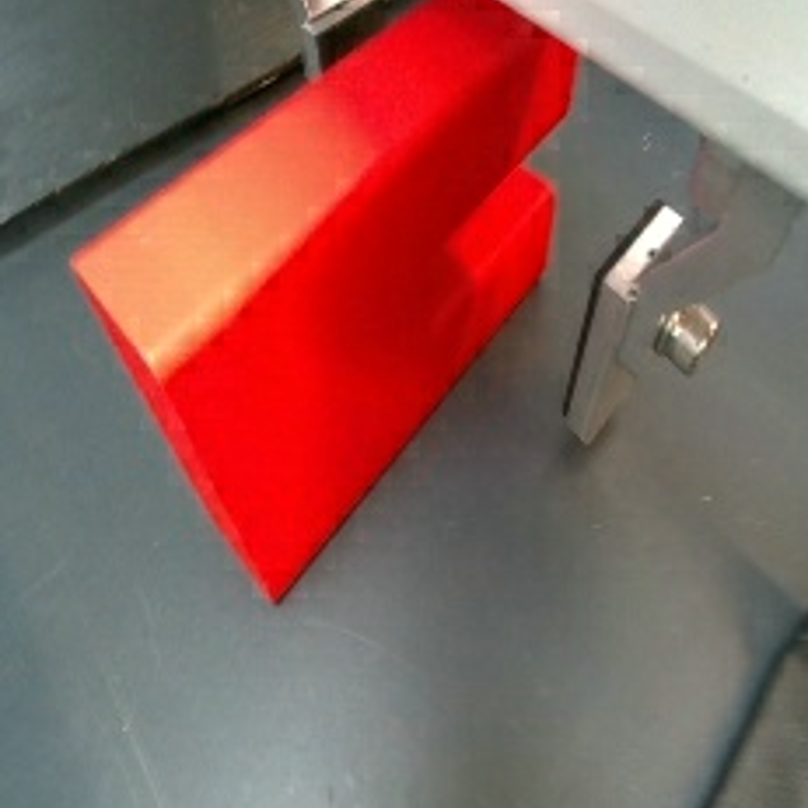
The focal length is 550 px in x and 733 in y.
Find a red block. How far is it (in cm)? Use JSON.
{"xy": [295, 306], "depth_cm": 8.3}
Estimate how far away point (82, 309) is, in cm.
15.8
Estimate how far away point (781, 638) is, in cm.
11.3
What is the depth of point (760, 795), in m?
0.094
